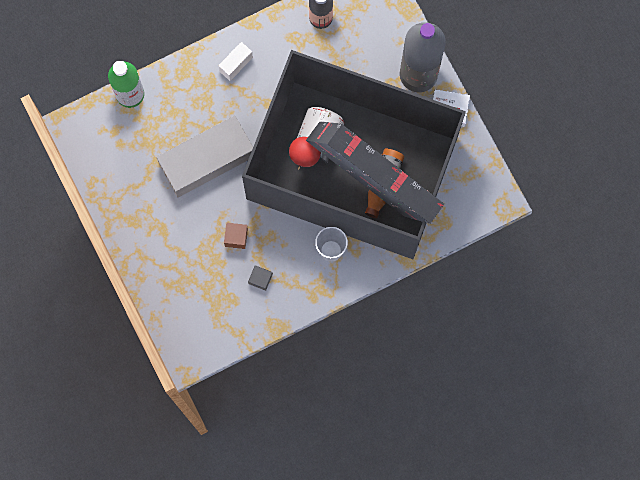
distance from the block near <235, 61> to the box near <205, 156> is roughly 24 cm
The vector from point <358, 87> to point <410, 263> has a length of 41 cm.
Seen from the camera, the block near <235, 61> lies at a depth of 373 cm.
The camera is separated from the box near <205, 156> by 367 cm.
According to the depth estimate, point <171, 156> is 367 cm from the camera.
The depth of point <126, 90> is 362 cm.
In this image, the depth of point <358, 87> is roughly 362 cm.
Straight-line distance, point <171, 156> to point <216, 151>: 10 cm.
